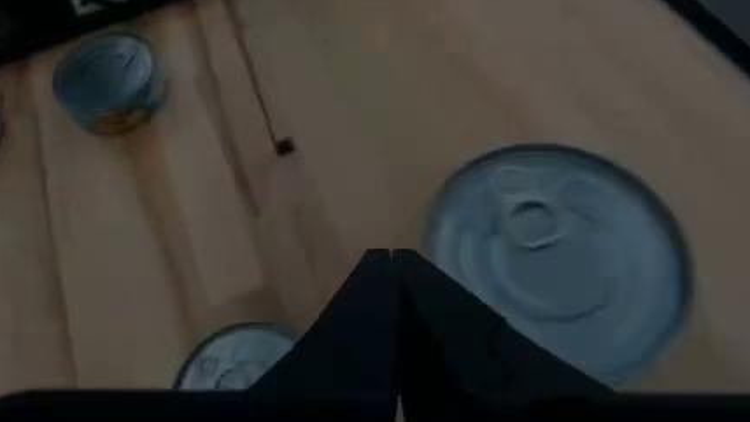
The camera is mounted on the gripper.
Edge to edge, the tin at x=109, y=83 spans 7.9 cm.
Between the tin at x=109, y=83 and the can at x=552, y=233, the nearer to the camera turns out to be the can.
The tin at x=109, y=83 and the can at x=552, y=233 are 37.7 cm apart.
